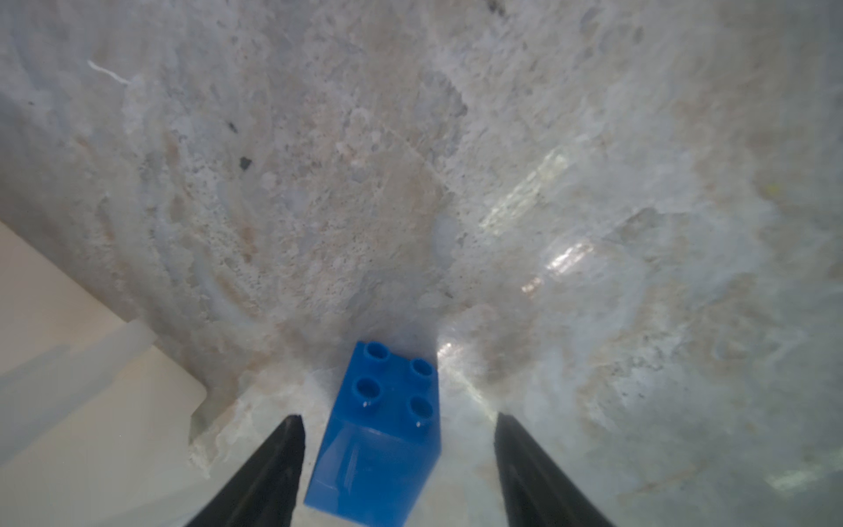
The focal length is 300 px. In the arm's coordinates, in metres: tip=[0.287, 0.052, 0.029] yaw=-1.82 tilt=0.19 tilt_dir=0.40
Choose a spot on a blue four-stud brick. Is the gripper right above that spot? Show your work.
Blue four-stud brick: pixel (378, 438)
Going straight down, the gripper lands at: (408, 432)
Offset right in the image ≈ -0.008 m
Offset up in the image ≈ 0.009 m, ignoring height (the point only appears below the landing spot because of the viewpoint)
Image right, in the arm's axes = (cos(yaw), sin(yaw)) = (cos(-1.82), sin(-1.82)) = (-0.247, -0.969)
Image up, in the arm's axes = (-sin(yaw), cos(yaw)) = (0.969, -0.247)
Move = offset right · image right + offset up · image up = -0.008 · (-0.247, -0.969) + 0.009 · (0.969, -0.247) = (0.011, 0.006) m
New position = tip + move = (0.287, 0.052) + (0.011, 0.006) = (0.298, 0.058) m
Length of the move = √(0.011² + 0.006²) = 0.013 m
Lined up (within 0.02 m)? 0.013 < 0.02, so yes
